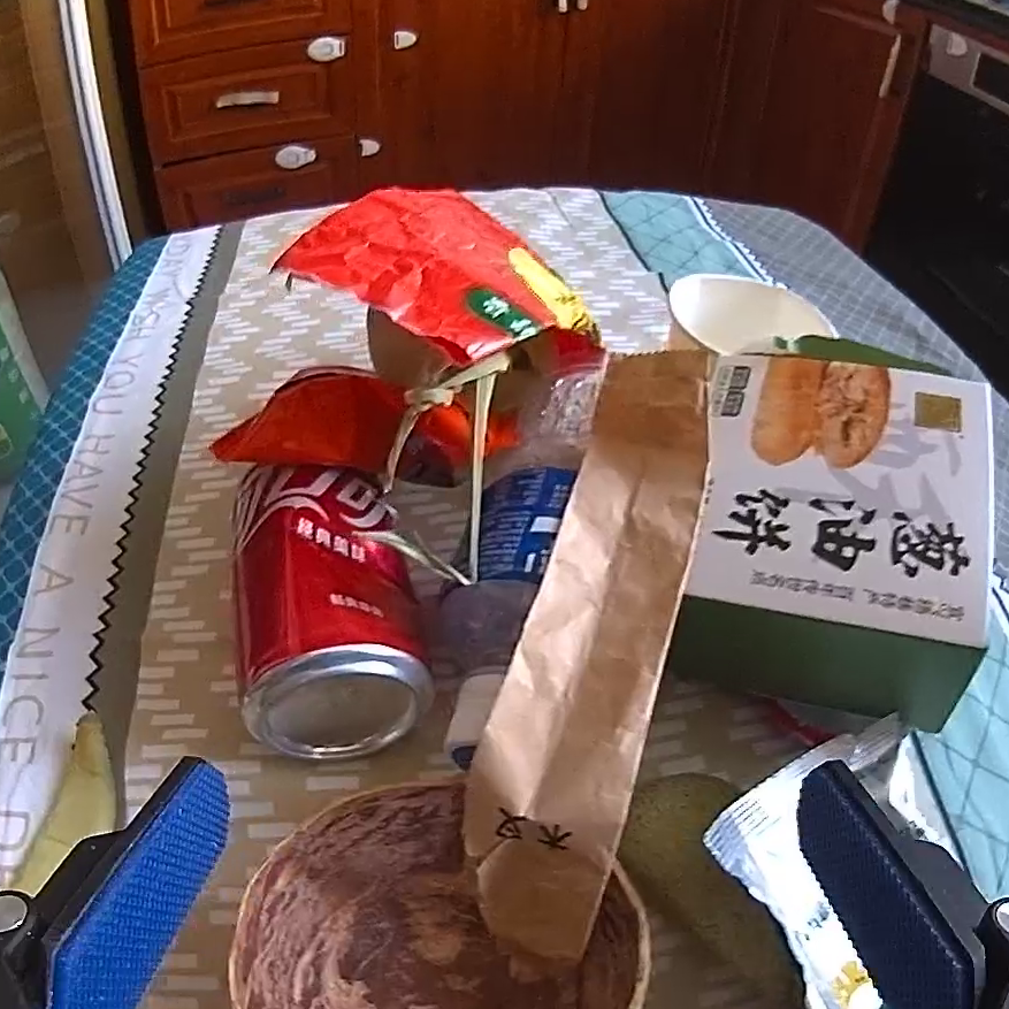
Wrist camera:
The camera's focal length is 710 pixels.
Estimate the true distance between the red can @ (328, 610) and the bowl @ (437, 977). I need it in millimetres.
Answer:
~104 millimetres
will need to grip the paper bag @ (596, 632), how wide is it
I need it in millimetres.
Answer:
~35 millimetres
